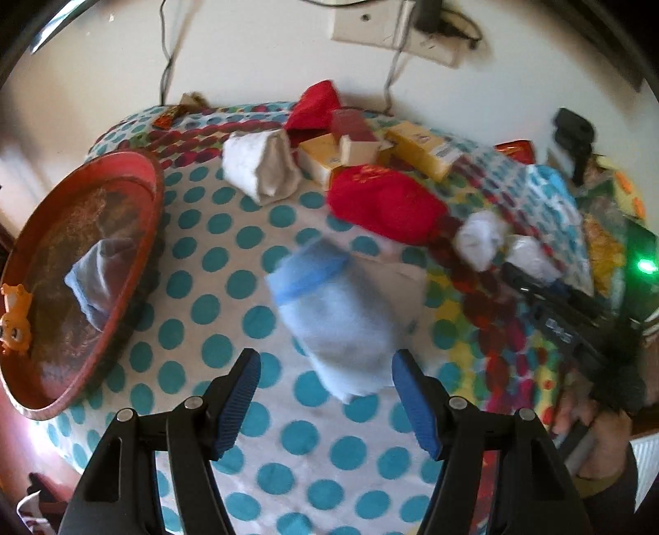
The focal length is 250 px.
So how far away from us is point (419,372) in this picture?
About 9.2 centimetres

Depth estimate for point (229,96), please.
About 30.4 centimetres

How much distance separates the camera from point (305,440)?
About 13.8 centimetres

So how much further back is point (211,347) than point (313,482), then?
About 3.5 centimetres

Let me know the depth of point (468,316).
About 18.3 centimetres

